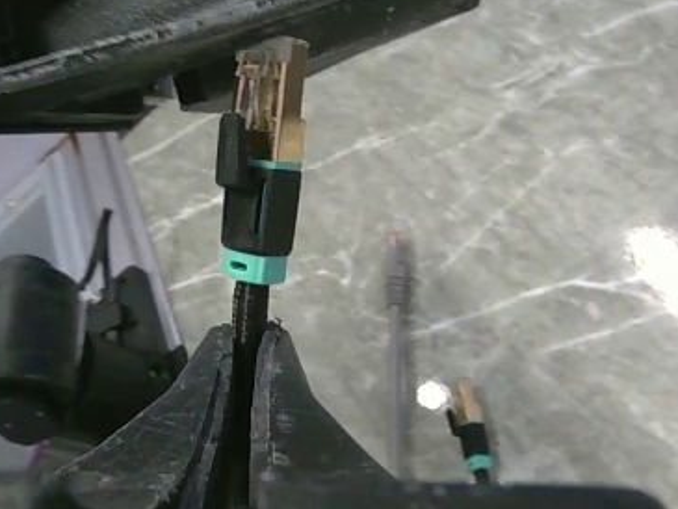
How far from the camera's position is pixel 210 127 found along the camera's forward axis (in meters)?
0.551

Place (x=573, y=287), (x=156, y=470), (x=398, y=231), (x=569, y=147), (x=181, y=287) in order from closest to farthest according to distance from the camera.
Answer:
(x=156, y=470) → (x=573, y=287) → (x=569, y=147) → (x=398, y=231) → (x=181, y=287)

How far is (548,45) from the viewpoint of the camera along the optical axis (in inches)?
16.59

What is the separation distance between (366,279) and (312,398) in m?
0.318

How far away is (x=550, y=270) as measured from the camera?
1.204ft

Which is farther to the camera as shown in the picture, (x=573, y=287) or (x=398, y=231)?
(x=398, y=231)

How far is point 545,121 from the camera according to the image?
1.321 ft

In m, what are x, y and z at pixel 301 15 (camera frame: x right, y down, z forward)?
(-0.006, -0.038, 0.116)

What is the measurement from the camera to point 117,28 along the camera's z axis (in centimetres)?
12.3

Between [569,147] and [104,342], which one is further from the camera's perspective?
[104,342]

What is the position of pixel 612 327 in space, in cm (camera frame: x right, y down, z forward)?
(12.3, 3.3, 34.1)

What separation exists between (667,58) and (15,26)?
342mm

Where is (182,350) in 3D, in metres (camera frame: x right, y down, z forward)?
(-0.103, 0.063, 0.473)

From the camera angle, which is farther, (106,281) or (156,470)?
(106,281)

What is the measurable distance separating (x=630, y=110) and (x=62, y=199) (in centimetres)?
45.0

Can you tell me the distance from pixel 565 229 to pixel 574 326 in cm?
5.0

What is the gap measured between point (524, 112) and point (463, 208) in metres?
0.063

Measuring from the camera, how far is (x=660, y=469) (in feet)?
1.012

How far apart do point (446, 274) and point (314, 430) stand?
0.311 metres

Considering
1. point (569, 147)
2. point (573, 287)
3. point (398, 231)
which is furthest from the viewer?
point (398, 231)

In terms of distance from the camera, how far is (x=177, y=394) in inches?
4.06

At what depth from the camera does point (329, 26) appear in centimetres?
14.9

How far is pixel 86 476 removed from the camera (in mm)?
71
